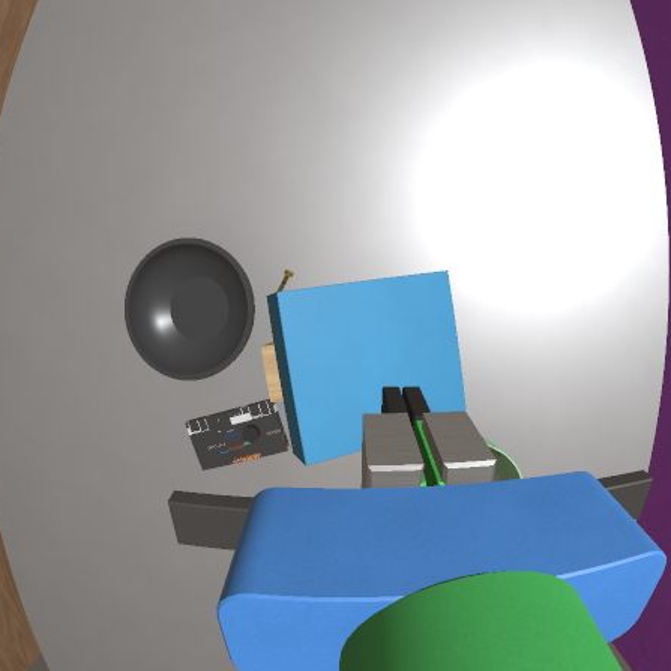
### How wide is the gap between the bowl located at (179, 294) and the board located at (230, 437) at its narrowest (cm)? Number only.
4

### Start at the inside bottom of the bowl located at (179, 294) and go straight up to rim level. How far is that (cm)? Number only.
3

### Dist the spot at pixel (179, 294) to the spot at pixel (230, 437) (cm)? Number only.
13

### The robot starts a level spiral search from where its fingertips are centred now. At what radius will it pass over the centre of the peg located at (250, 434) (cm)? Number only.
13

